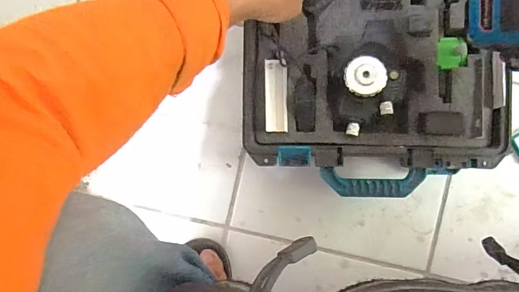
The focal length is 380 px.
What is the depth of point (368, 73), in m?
0.45
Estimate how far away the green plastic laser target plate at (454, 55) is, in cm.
48.4
